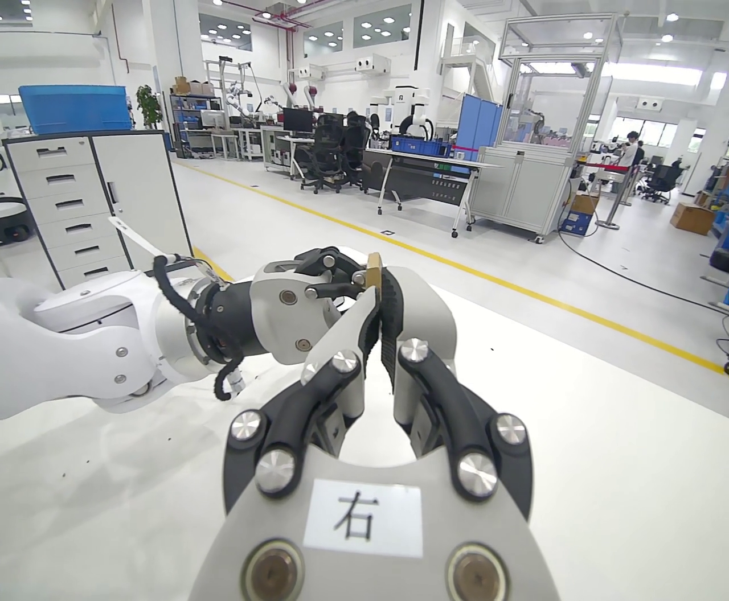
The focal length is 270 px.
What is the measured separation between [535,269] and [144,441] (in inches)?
98.41

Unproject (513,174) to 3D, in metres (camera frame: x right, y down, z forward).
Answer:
(1.411, -1.083, 2.655)

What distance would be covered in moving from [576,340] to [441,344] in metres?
1.793

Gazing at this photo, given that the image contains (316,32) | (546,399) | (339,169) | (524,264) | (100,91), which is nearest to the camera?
(546,399)

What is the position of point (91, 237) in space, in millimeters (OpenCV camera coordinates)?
(-1517, -254, 1351)

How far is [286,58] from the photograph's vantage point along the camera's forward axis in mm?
5872

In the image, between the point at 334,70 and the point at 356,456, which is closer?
the point at 356,456

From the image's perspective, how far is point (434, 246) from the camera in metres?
2.490

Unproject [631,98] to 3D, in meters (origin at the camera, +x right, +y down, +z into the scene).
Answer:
(4.732, -3.368, 4.546)

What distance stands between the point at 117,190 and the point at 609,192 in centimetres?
630.6

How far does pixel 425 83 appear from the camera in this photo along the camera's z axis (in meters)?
5.402

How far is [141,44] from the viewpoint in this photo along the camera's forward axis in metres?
4.332

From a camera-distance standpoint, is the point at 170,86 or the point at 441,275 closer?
the point at 441,275

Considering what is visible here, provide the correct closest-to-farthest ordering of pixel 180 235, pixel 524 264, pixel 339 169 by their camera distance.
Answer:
1. pixel 180 235
2. pixel 524 264
3. pixel 339 169

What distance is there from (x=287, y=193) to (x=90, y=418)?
3957 millimetres

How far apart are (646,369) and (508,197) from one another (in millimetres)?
1968

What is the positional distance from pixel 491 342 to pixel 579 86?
322.7 cm

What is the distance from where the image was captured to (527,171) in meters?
2.559

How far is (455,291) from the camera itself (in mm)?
1845

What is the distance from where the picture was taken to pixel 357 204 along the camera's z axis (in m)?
3.563

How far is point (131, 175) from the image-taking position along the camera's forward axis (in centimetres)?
138.1

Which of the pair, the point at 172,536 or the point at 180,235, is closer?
the point at 172,536

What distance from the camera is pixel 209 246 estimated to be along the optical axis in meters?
2.250
